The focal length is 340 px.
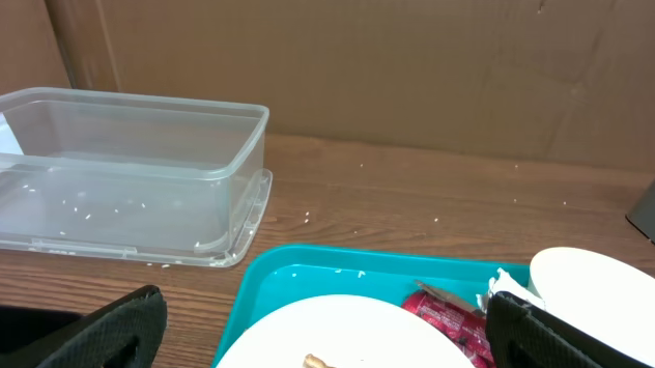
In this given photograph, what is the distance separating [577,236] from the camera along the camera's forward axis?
16.25 inches

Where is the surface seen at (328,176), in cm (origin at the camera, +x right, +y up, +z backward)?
(0.1, 1.1, -50.2)

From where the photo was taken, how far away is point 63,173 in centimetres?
28.8

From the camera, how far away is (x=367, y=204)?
0.445 metres

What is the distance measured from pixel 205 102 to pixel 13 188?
0.681ft

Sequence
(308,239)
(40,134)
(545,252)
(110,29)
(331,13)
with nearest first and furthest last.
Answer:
(545,252), (308,239), (40,134), (331,13), (110,29)

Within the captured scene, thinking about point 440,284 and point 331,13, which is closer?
point 440,284

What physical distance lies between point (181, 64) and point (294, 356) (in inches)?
21.15

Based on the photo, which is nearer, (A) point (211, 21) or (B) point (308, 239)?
(B) point (308, 239)

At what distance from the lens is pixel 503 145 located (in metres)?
0.594

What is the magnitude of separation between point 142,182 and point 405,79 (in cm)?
43.0

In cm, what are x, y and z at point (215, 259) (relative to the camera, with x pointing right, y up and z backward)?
(-11.1, -7.5, -33.1)

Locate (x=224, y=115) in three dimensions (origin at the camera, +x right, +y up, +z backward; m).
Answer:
(-0.128, 0.085, -0.419)

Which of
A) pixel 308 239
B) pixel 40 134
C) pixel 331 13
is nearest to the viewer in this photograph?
pixel 308 239

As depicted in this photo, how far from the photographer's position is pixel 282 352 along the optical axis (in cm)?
23.8

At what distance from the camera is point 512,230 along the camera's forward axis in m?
0.416

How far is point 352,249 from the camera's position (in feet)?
1.206

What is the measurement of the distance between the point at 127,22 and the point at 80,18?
87mm

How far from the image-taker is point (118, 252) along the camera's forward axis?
328 mm

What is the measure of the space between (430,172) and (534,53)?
241 mm

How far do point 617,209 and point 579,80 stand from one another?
0.208m

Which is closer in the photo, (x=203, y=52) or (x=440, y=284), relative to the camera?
(x=440, y=284)

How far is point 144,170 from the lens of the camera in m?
0.278
